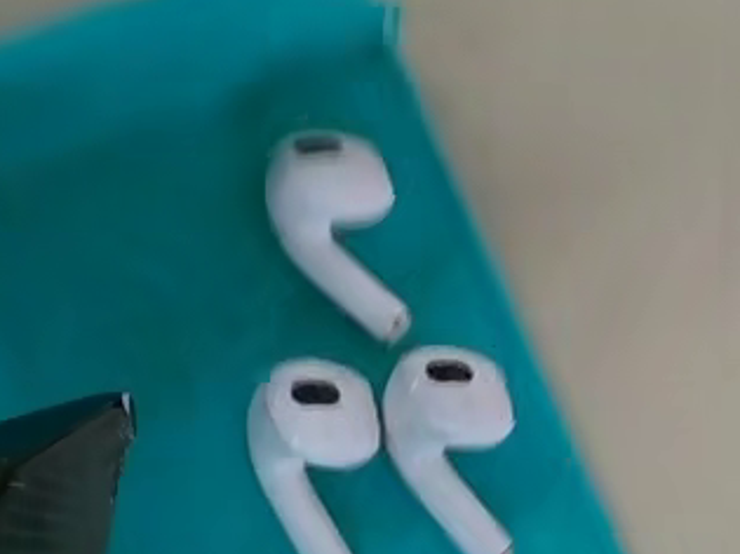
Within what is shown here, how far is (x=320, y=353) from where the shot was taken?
182 millimetres

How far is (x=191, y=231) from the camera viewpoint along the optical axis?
188mm

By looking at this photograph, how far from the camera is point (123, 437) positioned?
10.5cm

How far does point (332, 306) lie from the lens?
18.4cm

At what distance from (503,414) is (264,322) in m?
0.051

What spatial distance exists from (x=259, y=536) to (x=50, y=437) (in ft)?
0.320

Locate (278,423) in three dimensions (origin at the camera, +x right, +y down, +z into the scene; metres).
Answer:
(-0.016, 0.026, 0.164)

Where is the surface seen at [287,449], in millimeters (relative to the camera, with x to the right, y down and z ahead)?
(-15, 31, 166)

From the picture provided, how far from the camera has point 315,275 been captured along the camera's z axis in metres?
0.178

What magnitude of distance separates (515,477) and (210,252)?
7.5cm

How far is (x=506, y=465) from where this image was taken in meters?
0.178

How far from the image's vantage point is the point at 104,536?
96 millimetres

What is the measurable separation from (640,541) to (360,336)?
6.8 centimetres

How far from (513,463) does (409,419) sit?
0.085 feet

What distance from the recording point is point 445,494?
0.168 metres

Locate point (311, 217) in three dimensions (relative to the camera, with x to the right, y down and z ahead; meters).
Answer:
(-0.011, -0.011, 0.175)

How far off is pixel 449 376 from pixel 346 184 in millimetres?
41

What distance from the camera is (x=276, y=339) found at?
0.183 meters
